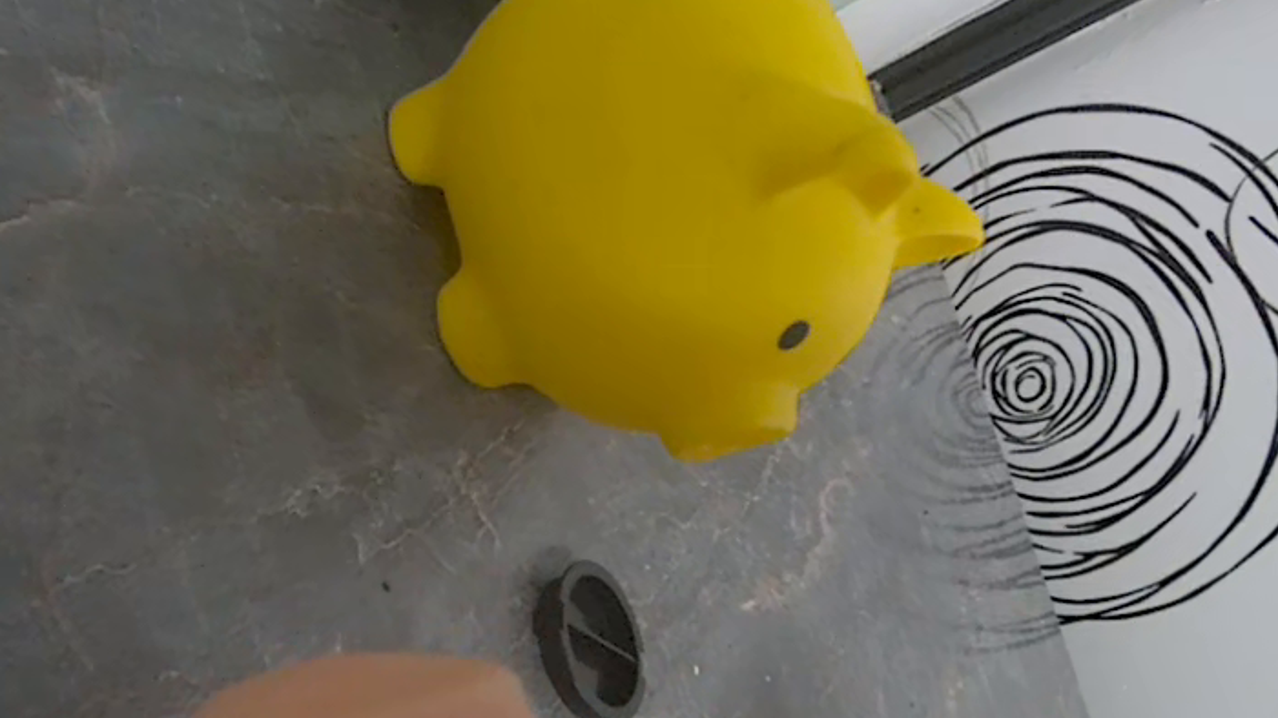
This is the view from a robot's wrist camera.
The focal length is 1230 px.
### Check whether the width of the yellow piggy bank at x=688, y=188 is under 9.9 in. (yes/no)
yes

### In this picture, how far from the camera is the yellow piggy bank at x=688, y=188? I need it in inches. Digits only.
10.0

